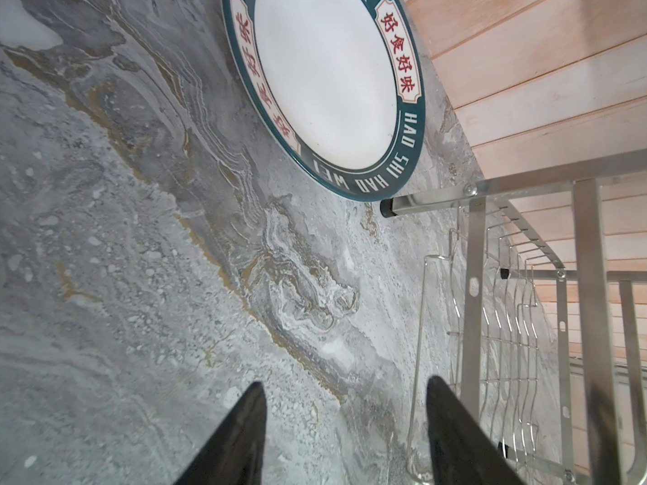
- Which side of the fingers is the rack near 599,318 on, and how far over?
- Right 0.123 m.
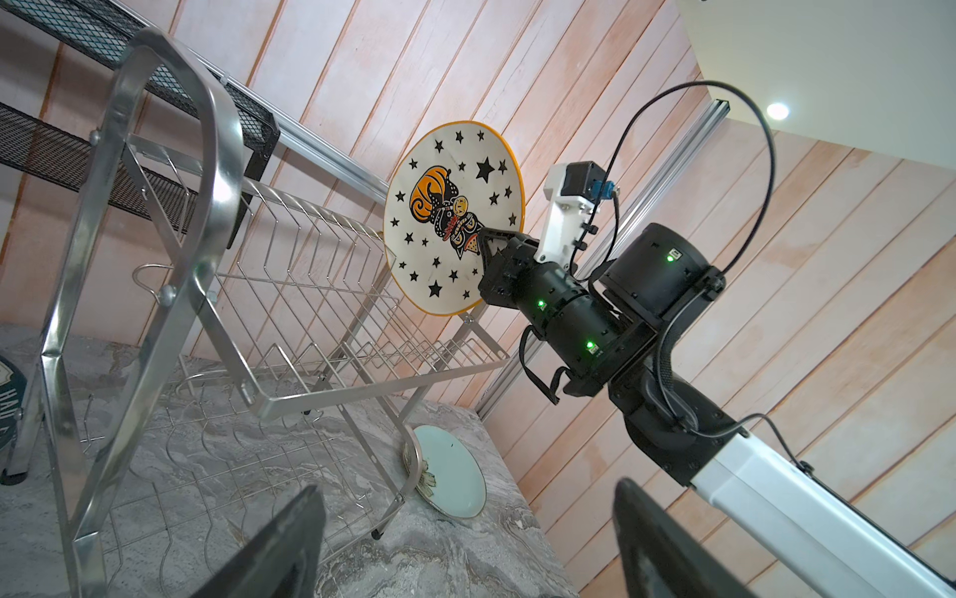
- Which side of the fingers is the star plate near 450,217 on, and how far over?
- Left 0.023 m.
